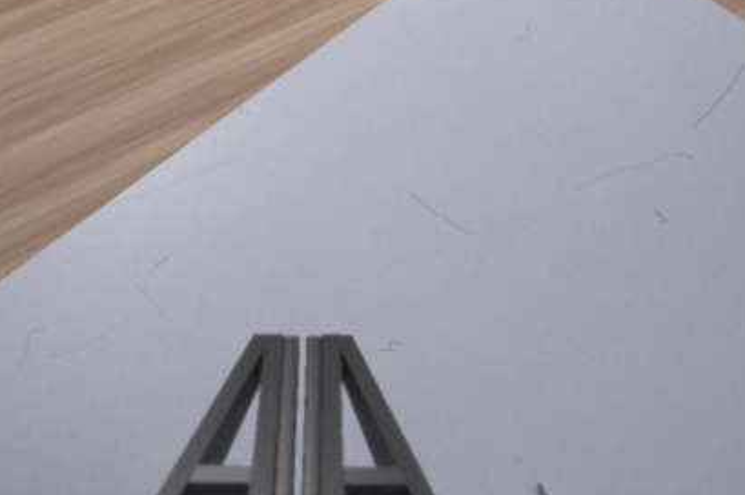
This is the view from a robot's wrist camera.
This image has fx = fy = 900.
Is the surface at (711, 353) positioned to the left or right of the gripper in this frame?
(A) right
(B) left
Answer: (A)
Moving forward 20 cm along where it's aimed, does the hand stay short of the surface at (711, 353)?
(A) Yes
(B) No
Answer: (B)
